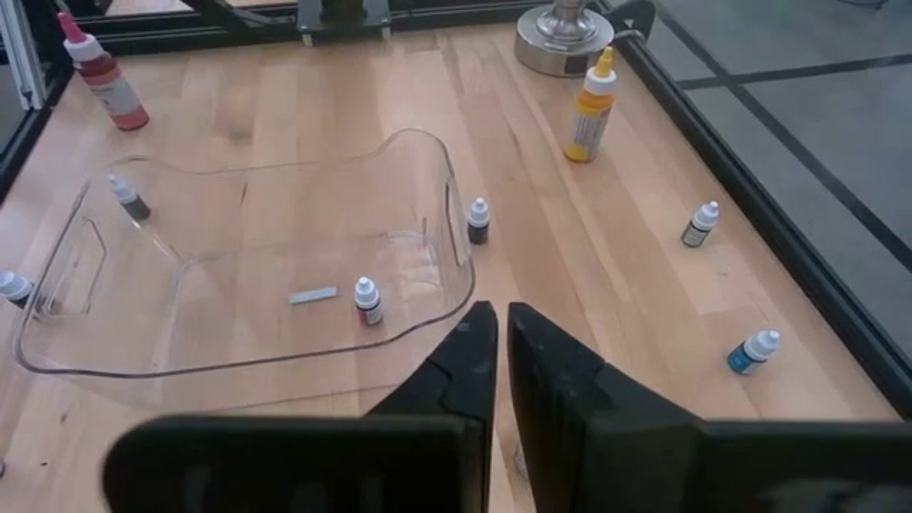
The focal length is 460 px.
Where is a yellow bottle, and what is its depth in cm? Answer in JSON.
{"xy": [596, 94], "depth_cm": 42.7}
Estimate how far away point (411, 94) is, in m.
0.559
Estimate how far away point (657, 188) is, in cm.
46.4
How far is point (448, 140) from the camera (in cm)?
50.6
